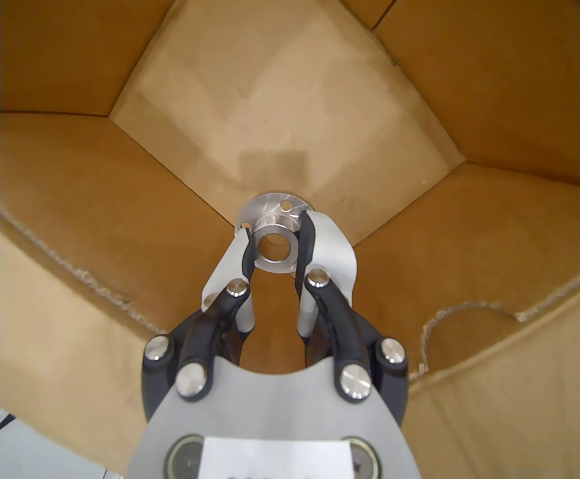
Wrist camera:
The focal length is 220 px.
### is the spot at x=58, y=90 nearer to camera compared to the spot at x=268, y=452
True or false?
false

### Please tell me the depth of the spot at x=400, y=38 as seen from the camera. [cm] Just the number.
14.4

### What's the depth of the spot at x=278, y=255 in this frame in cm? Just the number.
13.7

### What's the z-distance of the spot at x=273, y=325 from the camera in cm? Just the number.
18.6

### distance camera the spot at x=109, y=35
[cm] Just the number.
15.1

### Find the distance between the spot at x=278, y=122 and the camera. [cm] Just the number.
20.3

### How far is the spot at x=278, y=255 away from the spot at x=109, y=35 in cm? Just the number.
21.3

